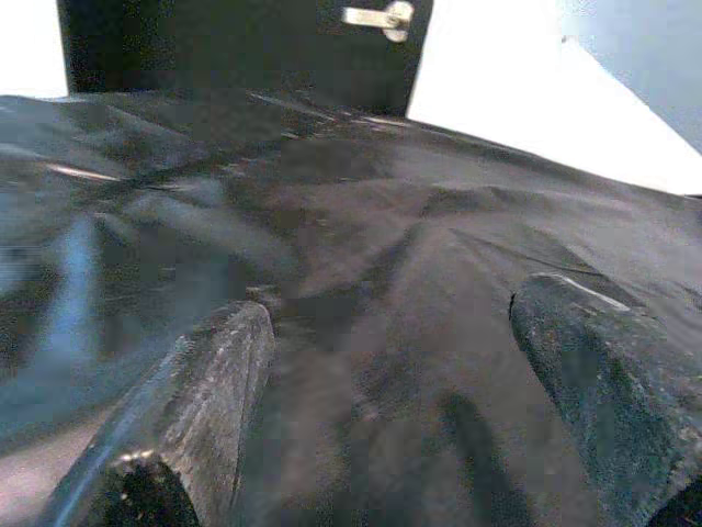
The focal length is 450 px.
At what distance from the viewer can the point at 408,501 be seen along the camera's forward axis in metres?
0.118

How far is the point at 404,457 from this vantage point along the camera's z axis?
129 mm

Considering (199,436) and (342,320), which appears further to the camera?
(342,320)

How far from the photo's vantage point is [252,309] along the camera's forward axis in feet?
0.316

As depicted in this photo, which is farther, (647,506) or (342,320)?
(342,320)

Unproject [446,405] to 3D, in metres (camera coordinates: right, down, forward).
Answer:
(0.030, 0.046, 0.144)

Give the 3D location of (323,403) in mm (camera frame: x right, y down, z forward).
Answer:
(-10, 43, 137)

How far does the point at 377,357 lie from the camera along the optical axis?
0.153 m

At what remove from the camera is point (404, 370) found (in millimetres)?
151

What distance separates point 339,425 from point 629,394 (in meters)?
0.087

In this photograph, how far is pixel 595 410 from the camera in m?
0.072

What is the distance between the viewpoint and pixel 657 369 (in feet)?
0.210

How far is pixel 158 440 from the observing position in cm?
5.9

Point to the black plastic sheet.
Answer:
[362, 220]

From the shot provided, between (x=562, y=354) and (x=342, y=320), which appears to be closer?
(x=562, y=354)

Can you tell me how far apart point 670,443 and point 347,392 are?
0.096 metres
